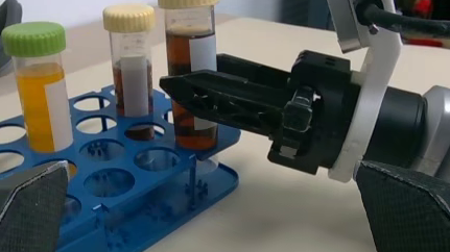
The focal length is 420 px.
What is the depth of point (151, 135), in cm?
28.9
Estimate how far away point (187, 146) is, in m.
0.26
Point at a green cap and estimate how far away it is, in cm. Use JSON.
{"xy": [29, 39], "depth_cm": 22.4}
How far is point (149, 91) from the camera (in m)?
0.29
